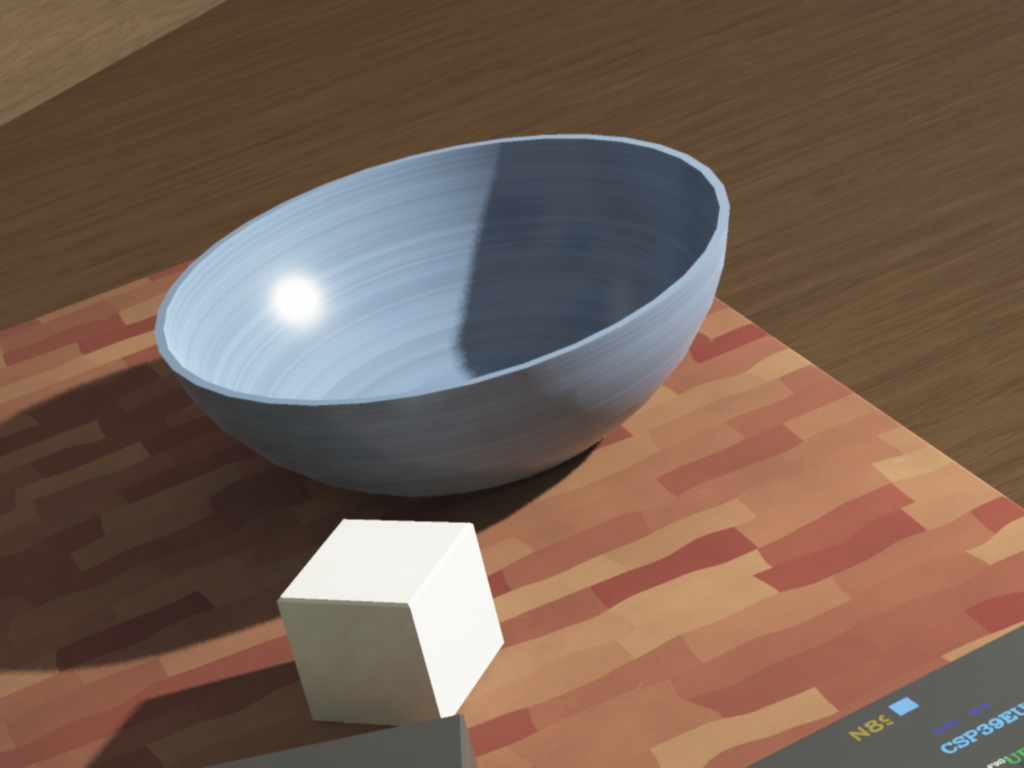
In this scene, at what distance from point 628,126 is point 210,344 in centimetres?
271.8

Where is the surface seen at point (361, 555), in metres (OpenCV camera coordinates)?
(-0.040, 0.046, 0.729)

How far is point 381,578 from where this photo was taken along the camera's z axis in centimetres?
71.6

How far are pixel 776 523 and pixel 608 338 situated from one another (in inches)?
2.83

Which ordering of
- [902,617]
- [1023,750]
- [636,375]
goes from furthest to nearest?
[636,375] > [902,617] > [1023,750]

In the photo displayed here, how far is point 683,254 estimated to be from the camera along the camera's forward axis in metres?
0.868

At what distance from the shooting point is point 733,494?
2.609 ft

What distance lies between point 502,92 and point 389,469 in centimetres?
301.2

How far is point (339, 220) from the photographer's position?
0.917 meters

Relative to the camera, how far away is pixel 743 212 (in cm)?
323.4

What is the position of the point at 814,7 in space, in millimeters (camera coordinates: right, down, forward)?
(424, -527, 3795)

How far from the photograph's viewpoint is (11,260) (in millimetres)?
3615

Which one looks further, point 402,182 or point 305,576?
point 402,182

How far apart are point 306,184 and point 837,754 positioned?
3.027m

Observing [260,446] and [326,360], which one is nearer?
[260,446]

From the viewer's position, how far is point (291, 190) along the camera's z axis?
3.617 m

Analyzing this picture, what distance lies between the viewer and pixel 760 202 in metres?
3.249
